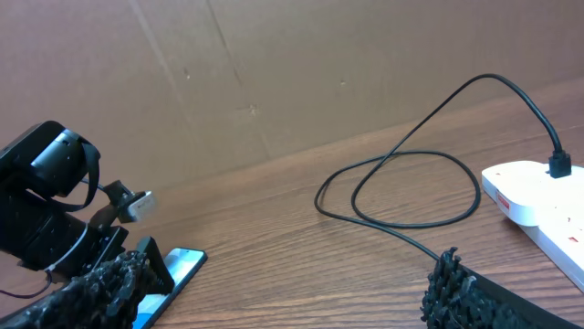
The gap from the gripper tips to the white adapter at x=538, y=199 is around 265 millimetres.
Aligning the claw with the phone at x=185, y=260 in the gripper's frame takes 150 millimetres left and 230 millimetres down.
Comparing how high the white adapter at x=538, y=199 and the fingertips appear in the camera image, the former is higher.
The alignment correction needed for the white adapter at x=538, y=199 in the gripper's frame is 213 millimetres right and 62 millimetres down.
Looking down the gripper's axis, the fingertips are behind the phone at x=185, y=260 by 254 millimetres.
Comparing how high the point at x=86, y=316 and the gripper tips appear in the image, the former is lower.
